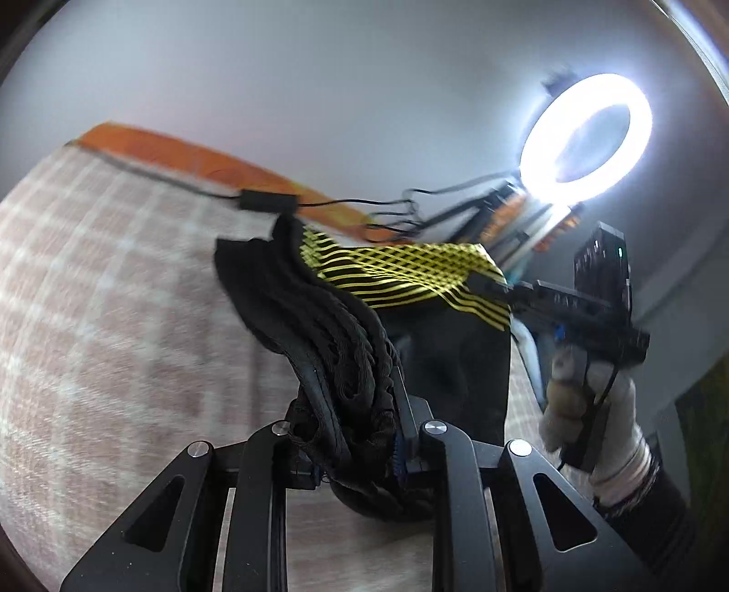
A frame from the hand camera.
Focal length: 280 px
- How far does point (159, 378) lie from the point of view of this shot in mm? Just the number.
= 123
- Is point (147, 339) nearer the camera than point (203, 244) is? Write 1 for yes and 0 for no.
= 1
- Is point (180, 222) nearer to the camera than point (320, 181), or the other way round?
= point (180, 222)
- Depth of point (417, 139) from the viewer in mm? Just the number.
= 327
- Report the point-to-point distance between point (180, 222) and point (320, 181). (in mm) Just the number.
= 221
- Let me know whether point (465, 85) is farther from the camera than 100 millimeters. Write 1 for yes and 0 for no.
= 1
